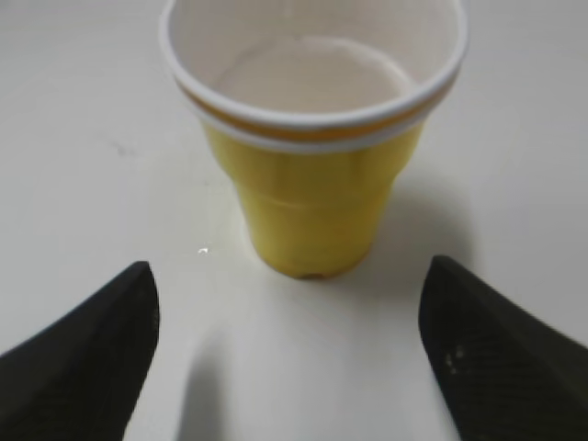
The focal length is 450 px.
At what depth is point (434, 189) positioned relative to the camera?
0.18 metres

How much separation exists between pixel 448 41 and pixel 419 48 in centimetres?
1.5

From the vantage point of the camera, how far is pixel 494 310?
0.09m

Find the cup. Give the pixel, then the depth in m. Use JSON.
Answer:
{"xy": [312, 184], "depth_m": 0.100}

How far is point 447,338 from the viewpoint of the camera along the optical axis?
10.5 centimetres

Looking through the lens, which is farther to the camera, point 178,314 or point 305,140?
point 178,314

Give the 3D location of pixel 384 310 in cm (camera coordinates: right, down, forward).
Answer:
(2.9, 3.5, 14.7)

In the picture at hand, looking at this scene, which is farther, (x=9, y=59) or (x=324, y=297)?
(x=9, y=59)

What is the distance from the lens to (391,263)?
6.21 inches

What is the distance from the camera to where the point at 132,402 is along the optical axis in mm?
105

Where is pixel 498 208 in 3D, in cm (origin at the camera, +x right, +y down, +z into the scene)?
(7.6, 0.2, 17.0)

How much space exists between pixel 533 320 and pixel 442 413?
0.176ft

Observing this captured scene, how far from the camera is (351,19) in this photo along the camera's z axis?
0.13 meters

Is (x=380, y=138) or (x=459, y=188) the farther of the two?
(x=459, y=188)

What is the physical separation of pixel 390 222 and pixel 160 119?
0.11m

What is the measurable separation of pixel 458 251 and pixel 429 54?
0.07 m

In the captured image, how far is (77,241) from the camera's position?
0.17m

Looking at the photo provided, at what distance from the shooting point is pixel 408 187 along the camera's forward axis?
0.18 metres
